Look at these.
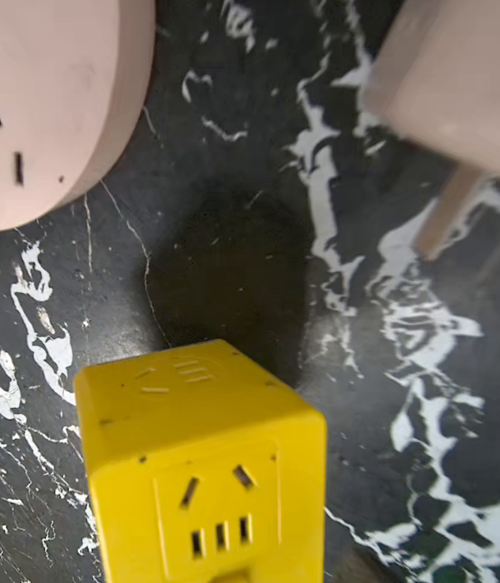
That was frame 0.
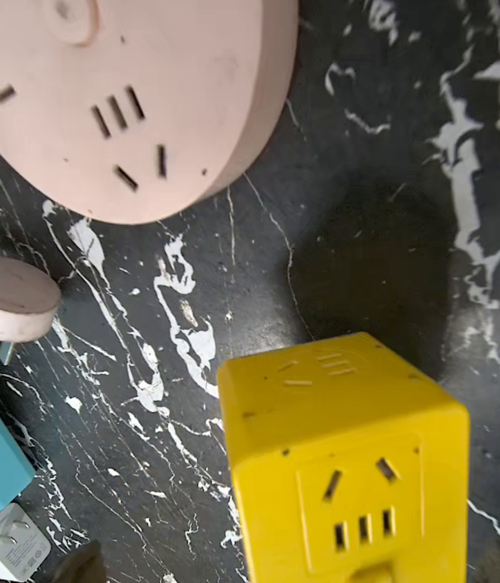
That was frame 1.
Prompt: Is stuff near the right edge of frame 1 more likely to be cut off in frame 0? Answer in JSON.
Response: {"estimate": "no"}

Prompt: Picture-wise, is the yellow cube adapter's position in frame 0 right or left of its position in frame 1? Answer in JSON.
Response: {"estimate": "left"}

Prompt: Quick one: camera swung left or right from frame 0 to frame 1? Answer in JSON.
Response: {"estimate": "left"}

